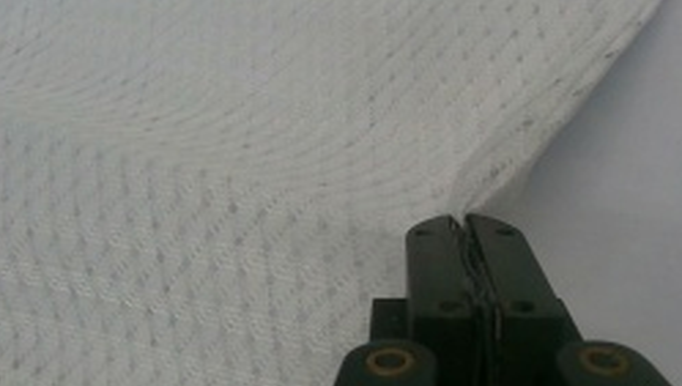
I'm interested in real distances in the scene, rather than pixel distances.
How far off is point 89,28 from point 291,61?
2.77 inches

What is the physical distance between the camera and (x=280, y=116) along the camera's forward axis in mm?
163

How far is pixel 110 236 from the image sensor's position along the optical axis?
15.4 centimetres

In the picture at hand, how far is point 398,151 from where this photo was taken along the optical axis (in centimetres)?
14.1

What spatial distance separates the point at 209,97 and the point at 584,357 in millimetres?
133

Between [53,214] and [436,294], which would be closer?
[436,294]

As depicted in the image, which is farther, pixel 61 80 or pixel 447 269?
pixel 61 80

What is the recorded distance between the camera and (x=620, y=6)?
137 millimetres

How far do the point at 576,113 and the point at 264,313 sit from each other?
0.08m

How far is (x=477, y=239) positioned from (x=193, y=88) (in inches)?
4.33

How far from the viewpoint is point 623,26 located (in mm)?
134

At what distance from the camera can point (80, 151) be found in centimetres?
17.2

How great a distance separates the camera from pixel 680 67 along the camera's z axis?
0.477 ft

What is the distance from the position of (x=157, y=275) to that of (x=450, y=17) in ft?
0.32

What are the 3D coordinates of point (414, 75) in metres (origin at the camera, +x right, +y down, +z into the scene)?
(0.019, -0.030, 0.151)

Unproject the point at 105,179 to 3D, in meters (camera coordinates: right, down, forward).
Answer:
(-0.061, -0.003, 0.164)

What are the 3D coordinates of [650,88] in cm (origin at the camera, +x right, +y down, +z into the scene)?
(7.8, -2.6, 14.4)

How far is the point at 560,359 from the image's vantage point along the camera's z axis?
0.07 m

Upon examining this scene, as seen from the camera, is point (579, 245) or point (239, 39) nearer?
point (579, 245)

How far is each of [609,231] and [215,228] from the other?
3.68 inches

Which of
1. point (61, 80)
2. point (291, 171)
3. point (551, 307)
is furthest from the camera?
point (61, 80)

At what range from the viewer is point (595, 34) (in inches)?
5.29

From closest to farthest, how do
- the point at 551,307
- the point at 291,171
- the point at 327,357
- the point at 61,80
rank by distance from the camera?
1. the point at 551,307
2. the point at 327,357
3. the point at 291,171
4. the point at 61,80
